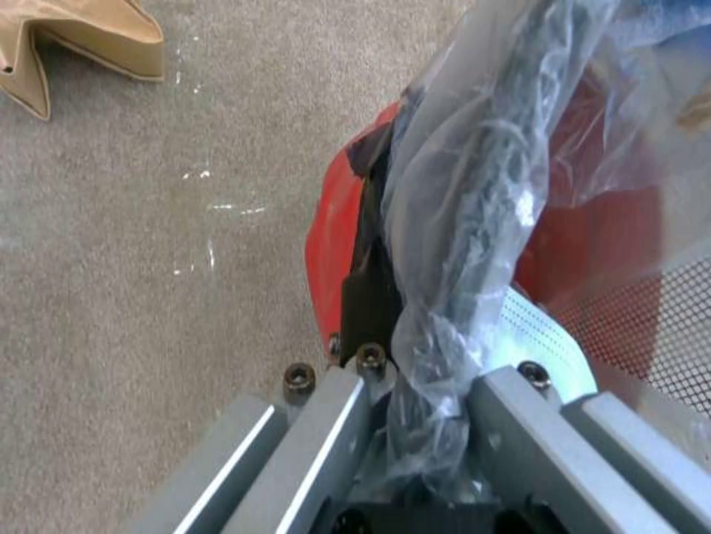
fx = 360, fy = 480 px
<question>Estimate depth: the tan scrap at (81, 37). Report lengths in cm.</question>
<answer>Approximately 29.3cm.</answer>
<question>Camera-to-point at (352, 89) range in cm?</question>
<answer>Approximately 43.8cm.</answer>
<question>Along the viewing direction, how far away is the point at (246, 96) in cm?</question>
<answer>Approximately 39.1cm.</answer>
